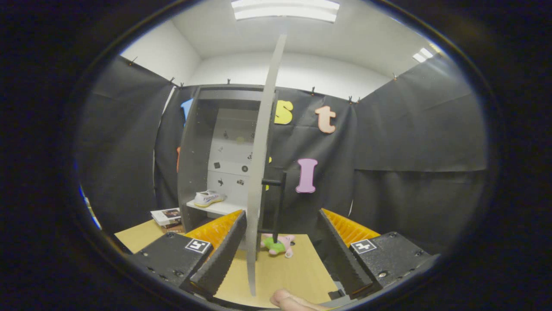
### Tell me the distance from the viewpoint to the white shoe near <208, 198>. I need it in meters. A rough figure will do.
0.55 meters

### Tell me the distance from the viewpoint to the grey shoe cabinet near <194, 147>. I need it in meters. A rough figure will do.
0.57 meters

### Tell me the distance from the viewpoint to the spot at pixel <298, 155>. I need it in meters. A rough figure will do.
1.03 meters

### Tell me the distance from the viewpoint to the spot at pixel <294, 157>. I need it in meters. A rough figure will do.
1.03 meters

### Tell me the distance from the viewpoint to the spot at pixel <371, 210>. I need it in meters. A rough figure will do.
0.76 meters

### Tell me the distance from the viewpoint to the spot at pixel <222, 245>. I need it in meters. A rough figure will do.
0.08 meters

